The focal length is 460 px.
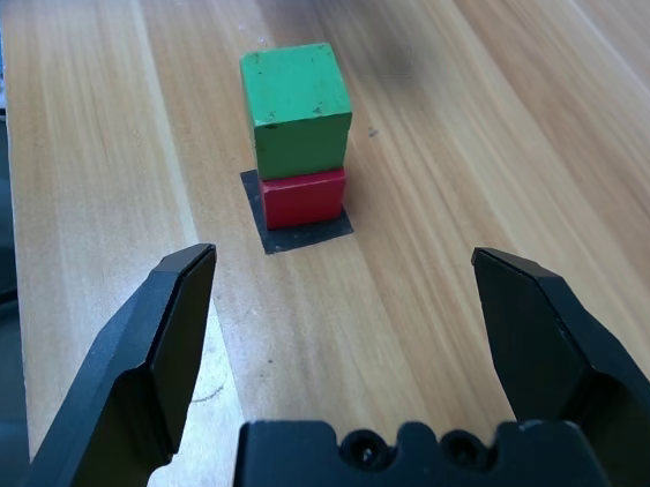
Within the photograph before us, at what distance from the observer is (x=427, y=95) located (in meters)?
0.297

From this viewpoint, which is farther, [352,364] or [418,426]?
[352,364]

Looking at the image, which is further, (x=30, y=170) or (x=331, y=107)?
(x=30, y=170)

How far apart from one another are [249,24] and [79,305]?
218 mm

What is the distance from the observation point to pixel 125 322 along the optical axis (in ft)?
0.283

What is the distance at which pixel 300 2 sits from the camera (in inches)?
12.88

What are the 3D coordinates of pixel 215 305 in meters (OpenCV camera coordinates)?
(-0.055, 0.031, 0.226)

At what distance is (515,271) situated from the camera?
109 millimetres

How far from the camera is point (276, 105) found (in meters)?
0.185

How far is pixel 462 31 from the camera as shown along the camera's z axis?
326 millimetres

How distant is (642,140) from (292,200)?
9.00 inches

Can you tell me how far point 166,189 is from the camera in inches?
9.93

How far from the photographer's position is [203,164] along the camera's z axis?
26.2 centimetres

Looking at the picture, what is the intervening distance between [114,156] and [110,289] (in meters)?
0.082

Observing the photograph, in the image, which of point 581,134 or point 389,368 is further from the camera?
point 581,134

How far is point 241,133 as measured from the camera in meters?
0.274

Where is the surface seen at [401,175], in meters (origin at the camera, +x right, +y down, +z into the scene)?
(0.044, -0.040, 0.268)

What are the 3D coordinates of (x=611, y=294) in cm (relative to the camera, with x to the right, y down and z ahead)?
(14.9, 2.7, 24.1)

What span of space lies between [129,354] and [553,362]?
8.1 centimetres

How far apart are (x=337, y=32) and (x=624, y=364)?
293 millimetres

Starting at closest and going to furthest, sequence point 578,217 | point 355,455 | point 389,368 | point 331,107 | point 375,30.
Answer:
1. point 355,455
2. point 331,107
3. point 389,368
4. point 578,217
5. point 375,30

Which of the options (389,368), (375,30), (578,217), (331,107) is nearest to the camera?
(331,107)

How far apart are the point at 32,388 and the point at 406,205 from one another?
208mm
